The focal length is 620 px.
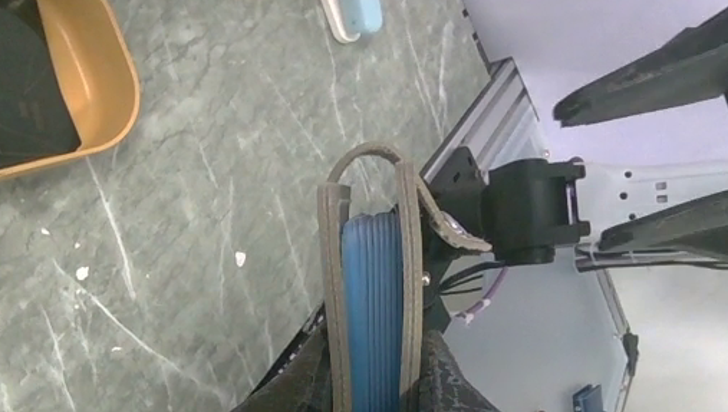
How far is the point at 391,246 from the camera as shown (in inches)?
4.32

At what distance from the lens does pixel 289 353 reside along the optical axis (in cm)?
45.0

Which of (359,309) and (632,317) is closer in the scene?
(359,309)

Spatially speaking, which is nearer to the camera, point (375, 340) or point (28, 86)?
point (375, 340)

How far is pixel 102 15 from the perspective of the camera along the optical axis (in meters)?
0.34

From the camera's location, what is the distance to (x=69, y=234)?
34.9 cm

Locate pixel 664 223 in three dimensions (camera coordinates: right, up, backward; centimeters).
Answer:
(7.5, -0.4, -14.9)

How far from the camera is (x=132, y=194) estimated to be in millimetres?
381

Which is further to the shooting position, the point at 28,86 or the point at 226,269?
the point at 226,269

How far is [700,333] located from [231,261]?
834 millimetres

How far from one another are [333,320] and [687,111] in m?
0.74

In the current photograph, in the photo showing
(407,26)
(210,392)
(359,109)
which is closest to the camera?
(210,392)

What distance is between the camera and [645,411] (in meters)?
1.07

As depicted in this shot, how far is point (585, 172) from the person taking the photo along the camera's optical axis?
494 millimetres

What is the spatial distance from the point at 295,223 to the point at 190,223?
9.0 cm

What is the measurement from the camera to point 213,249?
417 millimetres

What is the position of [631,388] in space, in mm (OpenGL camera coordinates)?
(482, -328, -1056)

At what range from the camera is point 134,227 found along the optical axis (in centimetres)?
37.8

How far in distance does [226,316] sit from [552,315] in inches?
19.70

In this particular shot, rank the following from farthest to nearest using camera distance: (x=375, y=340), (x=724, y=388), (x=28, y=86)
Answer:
(x=724, y=388) → (x=28, y=86) → (x=375, y=340)

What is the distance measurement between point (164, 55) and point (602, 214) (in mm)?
341

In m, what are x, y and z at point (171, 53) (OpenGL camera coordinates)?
(-0.122, 0.096, -0.417)

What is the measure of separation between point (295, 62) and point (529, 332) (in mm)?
430
